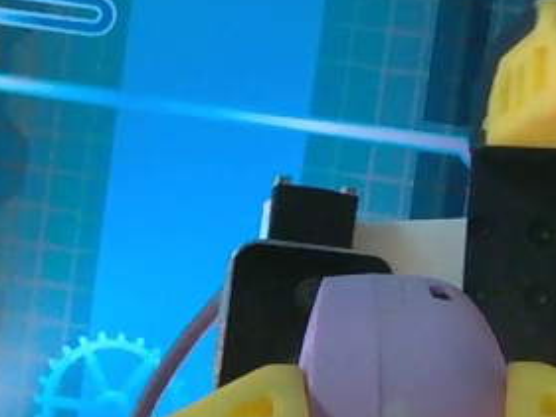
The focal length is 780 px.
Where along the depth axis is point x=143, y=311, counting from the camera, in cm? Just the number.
81.5

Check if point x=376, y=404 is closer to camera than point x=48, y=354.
Yep

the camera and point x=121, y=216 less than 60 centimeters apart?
Nope

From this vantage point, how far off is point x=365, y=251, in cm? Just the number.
21.0

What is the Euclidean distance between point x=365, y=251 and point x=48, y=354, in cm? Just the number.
68.9

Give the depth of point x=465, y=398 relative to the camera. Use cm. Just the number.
8.2

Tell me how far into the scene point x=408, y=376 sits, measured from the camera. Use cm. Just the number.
8.4

